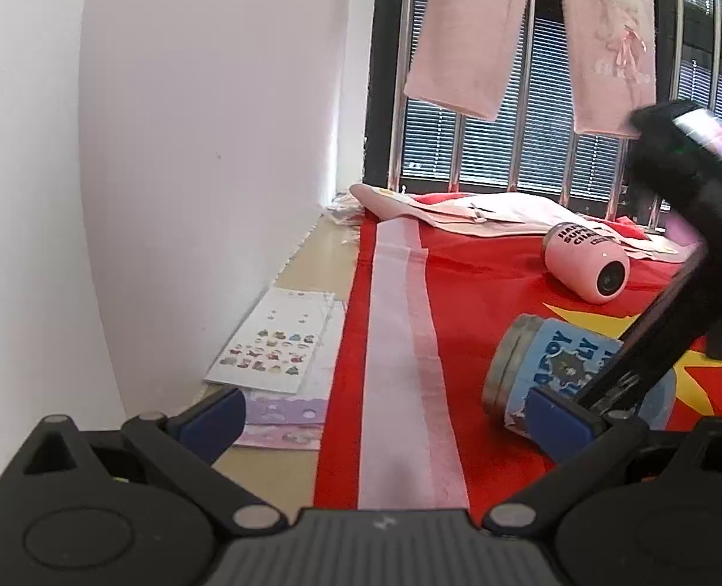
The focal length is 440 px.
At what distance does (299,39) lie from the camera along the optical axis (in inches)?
18.86

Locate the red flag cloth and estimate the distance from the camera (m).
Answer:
(482,301), 0.470 m

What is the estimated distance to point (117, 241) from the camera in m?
0.19

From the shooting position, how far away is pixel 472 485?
23.0cm

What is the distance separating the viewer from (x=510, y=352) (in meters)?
0.24

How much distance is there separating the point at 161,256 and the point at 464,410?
223 millimetres

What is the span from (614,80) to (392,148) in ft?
1.57

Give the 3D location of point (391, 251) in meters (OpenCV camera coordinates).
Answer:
(0.037, -0.050, 0.534)

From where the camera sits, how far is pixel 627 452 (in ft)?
0.24

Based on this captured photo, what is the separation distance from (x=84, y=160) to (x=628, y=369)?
240mm

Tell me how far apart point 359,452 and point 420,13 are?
850 millimetres

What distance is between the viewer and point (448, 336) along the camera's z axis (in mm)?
393

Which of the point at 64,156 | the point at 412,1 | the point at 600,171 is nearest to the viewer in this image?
the point at 64,156

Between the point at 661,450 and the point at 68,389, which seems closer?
the point at 661,450

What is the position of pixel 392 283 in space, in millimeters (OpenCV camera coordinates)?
(36, -11, 499)

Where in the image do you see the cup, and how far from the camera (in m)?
(554, 371), 0.224 m

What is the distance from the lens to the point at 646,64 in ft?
2.14

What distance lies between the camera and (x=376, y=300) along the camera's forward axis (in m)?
0.46

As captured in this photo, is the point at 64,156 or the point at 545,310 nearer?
the point at 64,156
